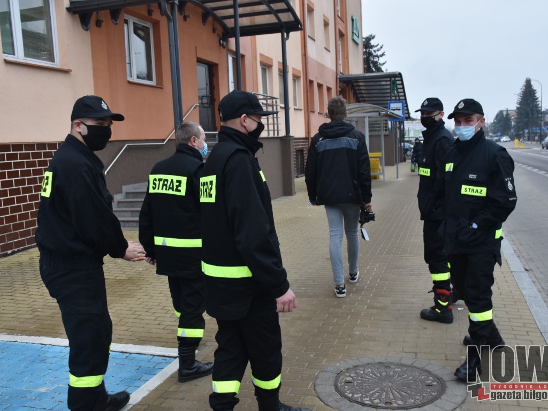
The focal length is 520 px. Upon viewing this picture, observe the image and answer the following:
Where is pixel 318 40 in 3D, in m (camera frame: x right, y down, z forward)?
(2.18, -8.15, 25.53)

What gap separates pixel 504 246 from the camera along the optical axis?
861cm

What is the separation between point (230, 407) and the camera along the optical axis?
2996 mm

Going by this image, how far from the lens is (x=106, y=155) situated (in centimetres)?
1059

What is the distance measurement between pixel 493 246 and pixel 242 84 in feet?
44.6

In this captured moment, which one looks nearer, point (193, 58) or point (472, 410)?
point (472, 410)

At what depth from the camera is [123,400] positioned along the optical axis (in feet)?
11.6

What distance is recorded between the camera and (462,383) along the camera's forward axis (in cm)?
371

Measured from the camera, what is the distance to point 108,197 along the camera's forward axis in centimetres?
322

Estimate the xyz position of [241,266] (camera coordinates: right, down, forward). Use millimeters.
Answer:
(-179, 339, 2872)

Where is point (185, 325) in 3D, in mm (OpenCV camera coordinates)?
(-675, 916, 3961)

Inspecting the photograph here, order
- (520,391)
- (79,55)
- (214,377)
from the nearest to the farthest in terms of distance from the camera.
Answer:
(214,377), (520,391), (79,55)

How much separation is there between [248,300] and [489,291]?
6.23ft

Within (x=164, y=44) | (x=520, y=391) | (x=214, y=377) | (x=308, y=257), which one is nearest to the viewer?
(x=214, y=377)

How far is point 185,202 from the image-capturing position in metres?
3.89

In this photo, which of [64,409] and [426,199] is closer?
[64,409]

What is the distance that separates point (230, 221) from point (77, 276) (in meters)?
1.01

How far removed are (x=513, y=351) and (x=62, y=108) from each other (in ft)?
27.7

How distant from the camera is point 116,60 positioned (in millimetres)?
10940

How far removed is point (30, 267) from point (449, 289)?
5883 mm

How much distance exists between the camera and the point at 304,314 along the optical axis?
537 cm

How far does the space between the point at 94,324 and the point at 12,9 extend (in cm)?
766

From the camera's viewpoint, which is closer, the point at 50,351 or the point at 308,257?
the point at 50,351
